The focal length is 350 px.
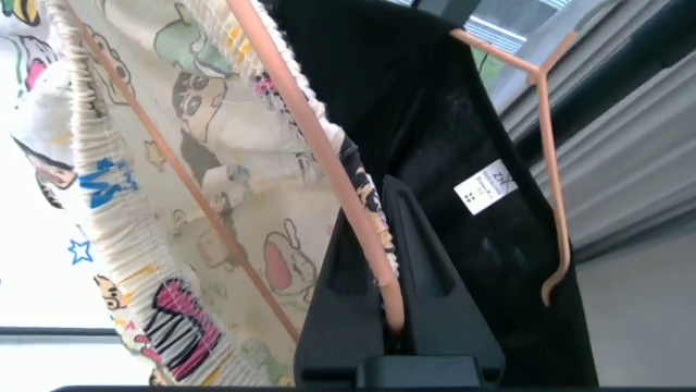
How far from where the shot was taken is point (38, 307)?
33.90 inches

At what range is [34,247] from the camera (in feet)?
3.002

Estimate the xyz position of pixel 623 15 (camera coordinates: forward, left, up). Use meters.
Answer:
(0.728, -0.577, 0.374)

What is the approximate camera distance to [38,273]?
0.893 m

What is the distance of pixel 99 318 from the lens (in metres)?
0.896

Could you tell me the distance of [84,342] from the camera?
0.863 meters

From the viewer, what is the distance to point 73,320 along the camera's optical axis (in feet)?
2.867

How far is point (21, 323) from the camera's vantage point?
834mm

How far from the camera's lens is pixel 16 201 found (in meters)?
0.948

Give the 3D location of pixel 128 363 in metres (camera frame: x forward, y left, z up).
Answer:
(0.875, 0.544, -0.419)

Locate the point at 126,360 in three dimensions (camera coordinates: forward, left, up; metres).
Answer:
(0.876, 0.550, -0.414)

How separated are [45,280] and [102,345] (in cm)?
22.6

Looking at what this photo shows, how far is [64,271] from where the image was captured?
913 millimetres
